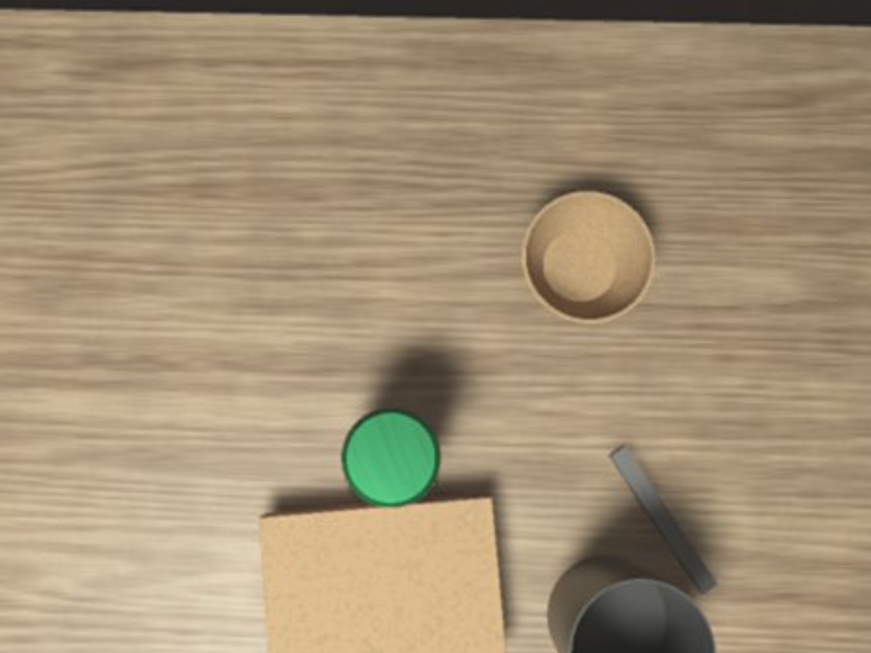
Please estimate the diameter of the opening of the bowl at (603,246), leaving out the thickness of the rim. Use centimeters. about 9.5 cm
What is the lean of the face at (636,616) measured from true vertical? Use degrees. about 90 deg
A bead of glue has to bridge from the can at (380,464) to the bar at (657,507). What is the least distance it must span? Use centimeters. about 13.4 cm
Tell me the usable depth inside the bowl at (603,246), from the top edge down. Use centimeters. about 4.0 cm
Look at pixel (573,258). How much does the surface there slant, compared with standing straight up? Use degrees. about 90 deg
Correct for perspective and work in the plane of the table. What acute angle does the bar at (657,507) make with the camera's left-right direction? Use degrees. about 57 deg
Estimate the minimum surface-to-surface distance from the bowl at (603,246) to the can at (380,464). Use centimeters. about 12.4 cm
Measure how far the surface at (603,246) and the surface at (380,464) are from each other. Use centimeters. about 26.6 cm
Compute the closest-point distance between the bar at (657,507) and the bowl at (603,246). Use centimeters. about 10.0 cm
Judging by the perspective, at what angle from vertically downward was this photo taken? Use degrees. about 5 deg
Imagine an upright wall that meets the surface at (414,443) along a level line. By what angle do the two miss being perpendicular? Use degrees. about 0 deg
